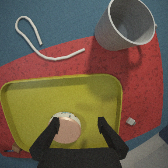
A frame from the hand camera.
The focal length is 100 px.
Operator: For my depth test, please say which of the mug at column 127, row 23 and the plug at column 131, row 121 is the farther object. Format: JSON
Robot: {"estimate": "plug"}
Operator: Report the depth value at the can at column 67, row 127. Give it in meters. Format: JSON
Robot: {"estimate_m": 0.226}
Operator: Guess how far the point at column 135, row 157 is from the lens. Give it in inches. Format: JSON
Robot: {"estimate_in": 48.7}
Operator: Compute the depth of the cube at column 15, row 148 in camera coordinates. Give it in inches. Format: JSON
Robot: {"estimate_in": 9.6}
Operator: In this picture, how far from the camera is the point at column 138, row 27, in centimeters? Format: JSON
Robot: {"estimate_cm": 17.4}
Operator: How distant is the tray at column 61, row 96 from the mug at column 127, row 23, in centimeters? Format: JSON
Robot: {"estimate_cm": 23.8}
